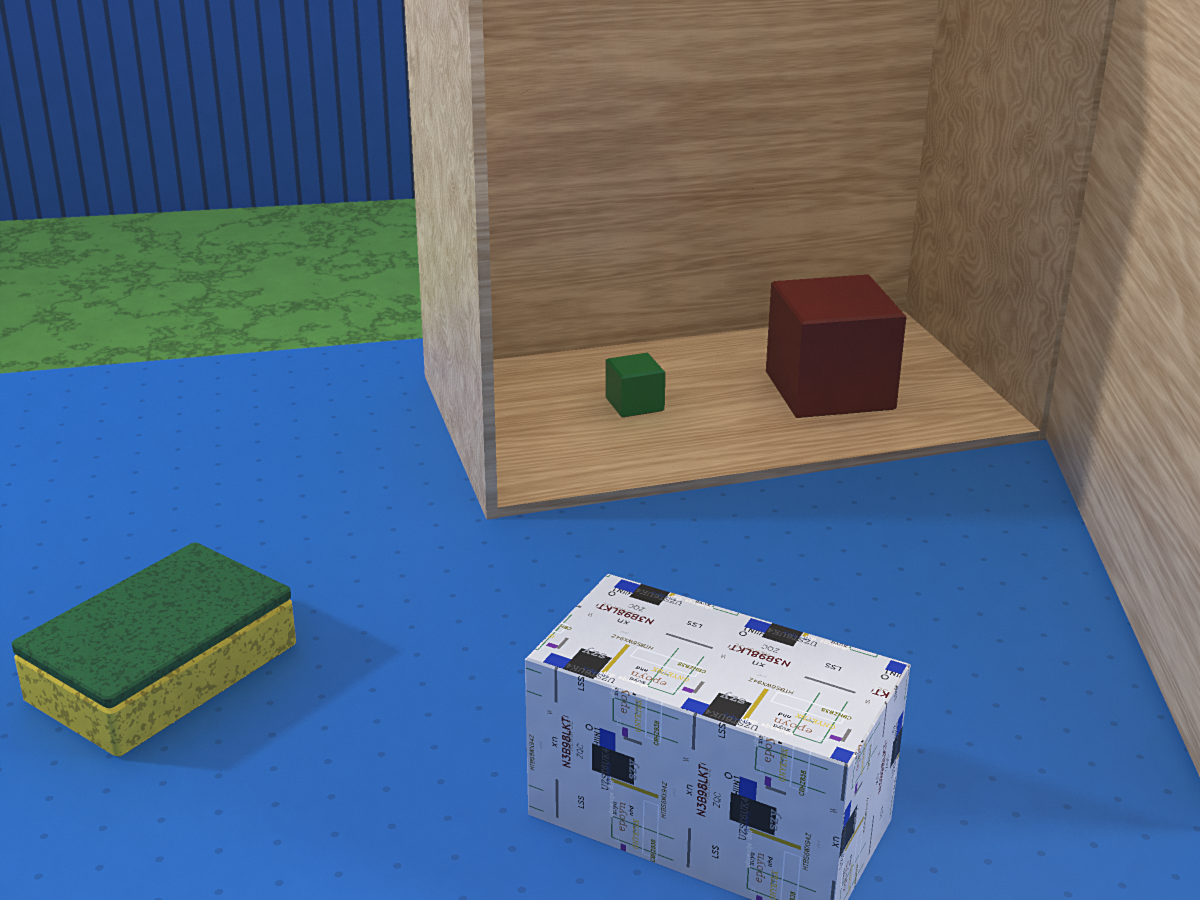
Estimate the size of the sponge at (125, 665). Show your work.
Physical size ≈ 11.1 cm
Endpoints: (42, 711), (279, 582)
Apparent size = √((279 − 42)² + (711 − 582)²) = 270 px
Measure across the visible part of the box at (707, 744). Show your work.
Physical size ≈ 14.5 cm
Endpoints: (525, 690), (893, 800)
Apparent size = √((893 − 525)² + (800 − 690)²) = 384 px
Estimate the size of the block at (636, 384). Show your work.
Physical size ≈ 3.5 cm
Endpoints: (605, 389), (664, 380)
Apparent size = √((664 − 605)² + (389 − 380)²) = 60 px
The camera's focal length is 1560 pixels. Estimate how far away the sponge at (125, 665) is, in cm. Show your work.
Depth = focal length × physical size / apparent size = 1560 × 11.1 / 270 = 64.1 cm
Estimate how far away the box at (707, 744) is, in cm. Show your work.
Depth = focal length × physical size / apparent size = 1560 × 14.5 / 384 = 58.9 cm
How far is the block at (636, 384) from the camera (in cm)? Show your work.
Depth = focal length × physical size / apparent size = 1560 × 3.5 / 60 = 91.0 cm
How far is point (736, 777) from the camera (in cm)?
54.7
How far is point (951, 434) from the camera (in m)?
0.874
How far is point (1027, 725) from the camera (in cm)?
65.9
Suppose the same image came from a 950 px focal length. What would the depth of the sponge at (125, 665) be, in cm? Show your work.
Depth = focal length × physical size / apparent size = 950 × 11.1 / 270 = 39.1 cm
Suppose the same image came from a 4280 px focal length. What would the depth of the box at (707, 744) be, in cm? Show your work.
Depth = focal length × physical size / apparent size = 4280 × 14.5 / 384 = 161.6 cm
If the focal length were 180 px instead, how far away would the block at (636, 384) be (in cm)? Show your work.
Depth = focal length × physical size / apparent size = 180 × 3.5 / 60 = 10.5 cm
